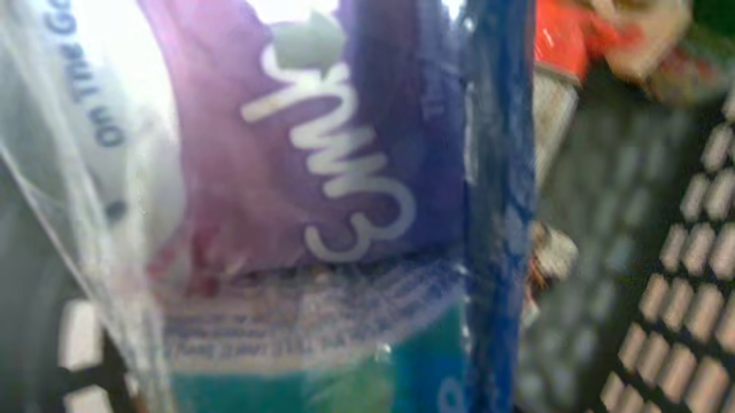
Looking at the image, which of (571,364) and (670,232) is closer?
(670,232)

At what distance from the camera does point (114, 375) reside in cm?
16.4

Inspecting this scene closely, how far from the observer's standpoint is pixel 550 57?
0.24 meters

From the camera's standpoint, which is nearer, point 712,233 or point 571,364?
point 712,233

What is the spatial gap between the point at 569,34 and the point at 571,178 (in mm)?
109

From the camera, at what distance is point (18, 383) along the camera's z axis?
139 millimetres

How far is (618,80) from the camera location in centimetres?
29.3

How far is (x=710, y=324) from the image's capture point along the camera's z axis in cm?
19.5

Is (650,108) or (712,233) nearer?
(712,233)

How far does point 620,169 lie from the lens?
28.5cm

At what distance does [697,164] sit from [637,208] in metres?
0.05

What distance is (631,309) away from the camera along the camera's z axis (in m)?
0.27

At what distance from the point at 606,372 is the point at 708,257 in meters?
0.10

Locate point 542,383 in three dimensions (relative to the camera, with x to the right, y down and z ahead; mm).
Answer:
(133, 135, 283)

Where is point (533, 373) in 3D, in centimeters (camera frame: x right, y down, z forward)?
(12.7, 12.8, 28.6)

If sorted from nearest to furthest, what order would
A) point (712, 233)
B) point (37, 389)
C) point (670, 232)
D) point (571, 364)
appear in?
point (37, 389)
point (712, 233)
point (670, 232)
point (571, 364)

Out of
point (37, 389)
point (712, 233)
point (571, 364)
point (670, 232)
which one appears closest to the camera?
point (37, 389)

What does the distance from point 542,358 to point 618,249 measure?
0.331 feet

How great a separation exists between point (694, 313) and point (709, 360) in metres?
0.03

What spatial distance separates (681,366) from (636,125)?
17.6 cm

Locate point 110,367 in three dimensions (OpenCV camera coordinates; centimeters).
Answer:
(-11.5, 7.2, 16.5)

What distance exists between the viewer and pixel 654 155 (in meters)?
0.28

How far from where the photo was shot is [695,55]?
0.775 feet
